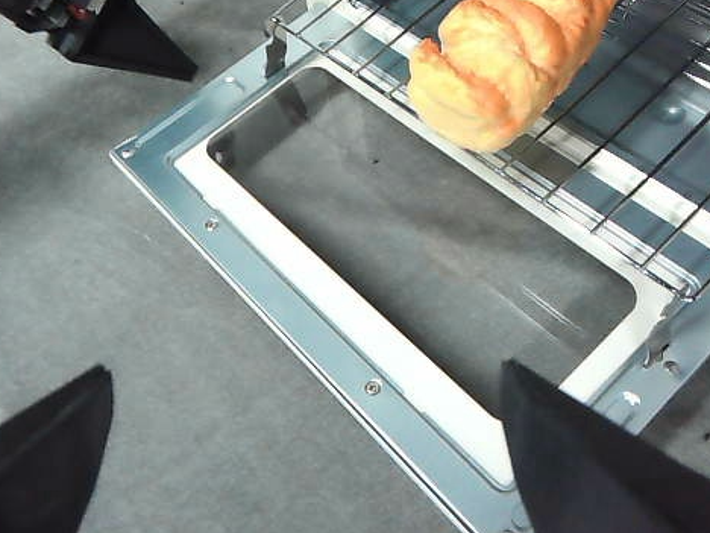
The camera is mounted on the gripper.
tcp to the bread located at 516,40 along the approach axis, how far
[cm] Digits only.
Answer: 18.4
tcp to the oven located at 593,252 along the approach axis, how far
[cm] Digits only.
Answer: 18.9
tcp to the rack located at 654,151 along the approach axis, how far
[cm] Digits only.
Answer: 23.9
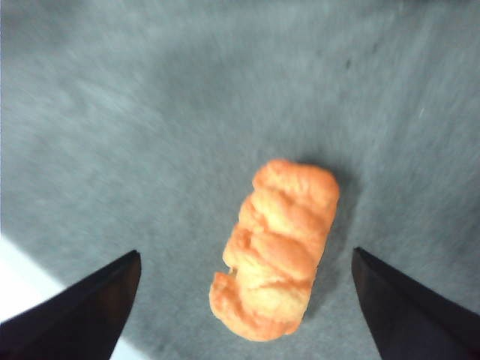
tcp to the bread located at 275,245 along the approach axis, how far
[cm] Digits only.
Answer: 6.2
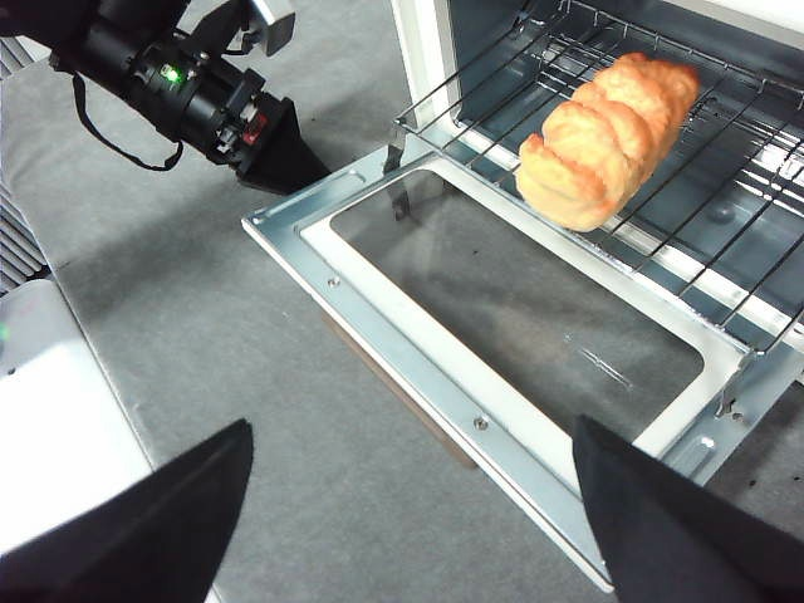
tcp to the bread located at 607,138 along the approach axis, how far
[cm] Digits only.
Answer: 18.7
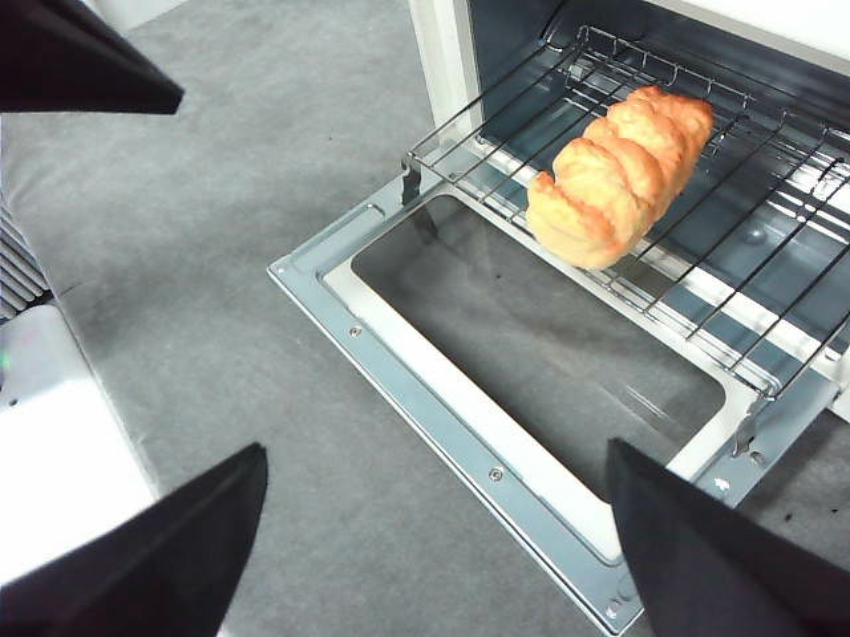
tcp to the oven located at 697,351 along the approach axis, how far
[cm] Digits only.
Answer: 18.9
